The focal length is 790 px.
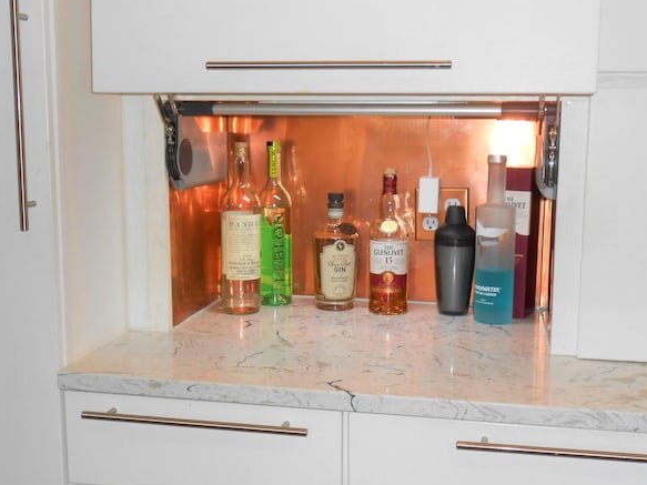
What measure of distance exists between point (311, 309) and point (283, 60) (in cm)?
64

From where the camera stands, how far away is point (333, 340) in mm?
1553

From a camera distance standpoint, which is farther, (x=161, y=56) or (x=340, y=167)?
(x=340, y=167)

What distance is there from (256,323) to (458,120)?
64cm

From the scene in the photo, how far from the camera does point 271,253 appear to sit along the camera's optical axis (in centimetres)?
179

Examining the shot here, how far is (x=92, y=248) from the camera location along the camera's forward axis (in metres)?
1.50

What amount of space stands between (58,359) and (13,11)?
59 centimetres

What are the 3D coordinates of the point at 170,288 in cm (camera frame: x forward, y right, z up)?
(162, -31, -9)

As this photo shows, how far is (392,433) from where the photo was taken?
1270 millimetres

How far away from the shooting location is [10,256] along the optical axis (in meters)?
1.39

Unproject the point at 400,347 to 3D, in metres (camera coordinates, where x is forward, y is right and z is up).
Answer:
(1.50, 0.14, -0.20)

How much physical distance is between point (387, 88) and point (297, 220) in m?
0.63

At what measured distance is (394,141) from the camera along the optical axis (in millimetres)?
1815

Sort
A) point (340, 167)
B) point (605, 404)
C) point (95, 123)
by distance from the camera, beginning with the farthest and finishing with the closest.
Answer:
point (340, 167)
point (95, 123)
point (605, 404)

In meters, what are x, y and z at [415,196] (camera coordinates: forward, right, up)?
(1.82, 0.21, 0.10)

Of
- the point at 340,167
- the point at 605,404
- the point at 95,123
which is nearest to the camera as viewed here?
the point at 605,404

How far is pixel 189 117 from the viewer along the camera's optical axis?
64.1 inches

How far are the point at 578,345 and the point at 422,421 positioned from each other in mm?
375

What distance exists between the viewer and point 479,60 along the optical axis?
1293mm

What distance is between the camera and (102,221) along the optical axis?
1528 millimetres

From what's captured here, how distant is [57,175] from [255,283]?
53cm

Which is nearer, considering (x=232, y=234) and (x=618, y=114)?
(x=618, y=114)

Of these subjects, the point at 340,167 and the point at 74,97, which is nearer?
the point at 74,97
